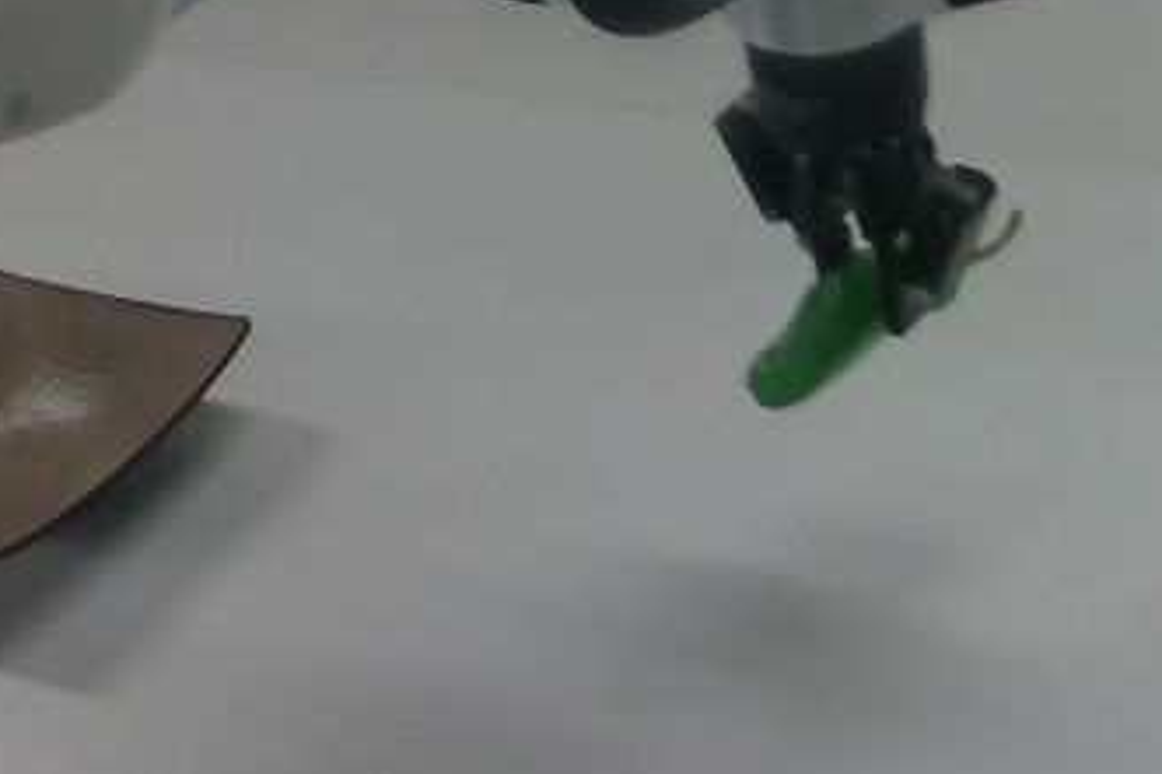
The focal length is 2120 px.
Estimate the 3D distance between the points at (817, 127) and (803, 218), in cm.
9.6
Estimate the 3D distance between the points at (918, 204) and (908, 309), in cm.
5.3
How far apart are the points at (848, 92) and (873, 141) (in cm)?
2.9
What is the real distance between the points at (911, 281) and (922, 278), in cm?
1.9
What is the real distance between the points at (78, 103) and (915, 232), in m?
0.43
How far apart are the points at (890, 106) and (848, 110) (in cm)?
1.8
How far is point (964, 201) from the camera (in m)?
0.87
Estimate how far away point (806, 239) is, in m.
0.95
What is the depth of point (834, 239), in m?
0.96
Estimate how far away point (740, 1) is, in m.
0.82
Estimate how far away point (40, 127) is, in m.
0.58
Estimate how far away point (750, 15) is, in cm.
82.1
